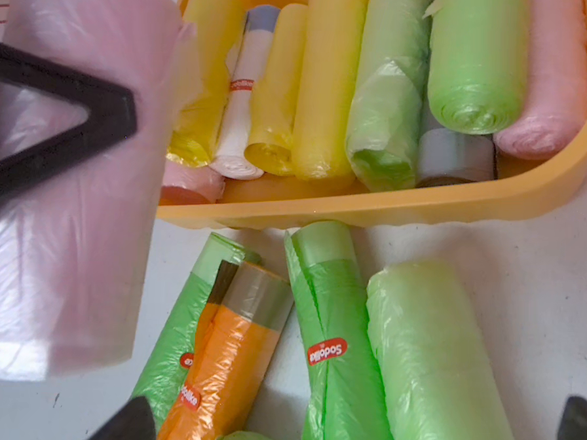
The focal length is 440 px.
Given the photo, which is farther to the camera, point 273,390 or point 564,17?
point 273,390

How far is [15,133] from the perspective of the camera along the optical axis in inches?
5.94

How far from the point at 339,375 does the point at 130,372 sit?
0.716 ft

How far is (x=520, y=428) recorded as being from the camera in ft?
0.696

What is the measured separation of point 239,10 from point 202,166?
134mm

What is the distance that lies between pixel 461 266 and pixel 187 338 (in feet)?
0.605

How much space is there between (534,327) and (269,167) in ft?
0.711

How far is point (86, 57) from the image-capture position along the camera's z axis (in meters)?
0.153

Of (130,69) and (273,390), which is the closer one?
(130,69)

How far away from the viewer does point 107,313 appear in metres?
0.165

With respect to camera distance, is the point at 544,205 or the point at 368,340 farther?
the point at 368,340

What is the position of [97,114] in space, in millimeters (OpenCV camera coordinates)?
(-63, -33, 153)

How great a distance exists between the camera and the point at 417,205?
206 millimetres

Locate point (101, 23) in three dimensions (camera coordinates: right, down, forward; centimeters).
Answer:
(-6.4, -6.3, 15.4)

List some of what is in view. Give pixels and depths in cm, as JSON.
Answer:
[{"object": "roll", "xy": [75, 188], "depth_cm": 15.7}]

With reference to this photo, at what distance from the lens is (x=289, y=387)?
0.973 feet

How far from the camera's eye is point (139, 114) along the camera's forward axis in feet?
0.536

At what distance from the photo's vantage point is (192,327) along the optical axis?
31.6 cm
